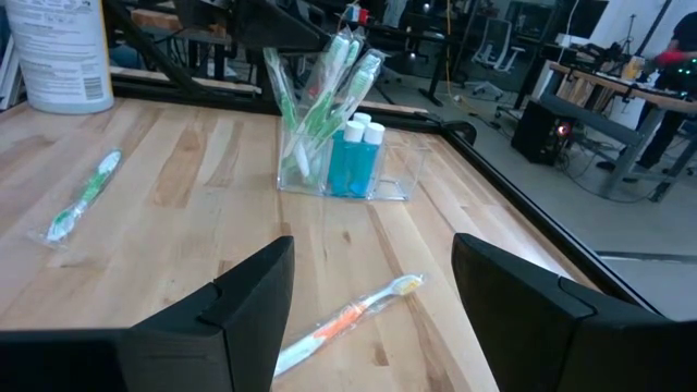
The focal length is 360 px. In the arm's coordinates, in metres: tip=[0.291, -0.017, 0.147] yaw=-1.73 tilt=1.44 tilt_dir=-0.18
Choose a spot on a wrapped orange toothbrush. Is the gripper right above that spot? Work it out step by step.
Wrapped orange toothbrush: pixel (350, 316)
Going straight down, the gripper lands: below the picture
Error right in the picture ≈ 0.015 m
Error up in the picture ≈ 0.118 m
Picture right, in the arm's axes = (cos(yaw), sin(yaw)) = (cos(-1.73), sin(-1.73)) = (-0.159, -0.987)
Picture up, in the arm's axes = (-sin(yaw), cos(yaw)) = (0.987, -0.159)
Move = error right × picture right + error up × picture up = 0.015 × (-0.159, -0.987) + 0.118 × (0.987, -0.159) = (0.114, -0.034) m
Target = tip + move = (0.291, -0.017) + (0.114, -0.034) = (0.405, -0.051) m
Length of the move = √(0.114² + (-0.034)²) = 0.119 m
Lined up (within 0.02 m)? 0.119 ≥ 0.02, so no
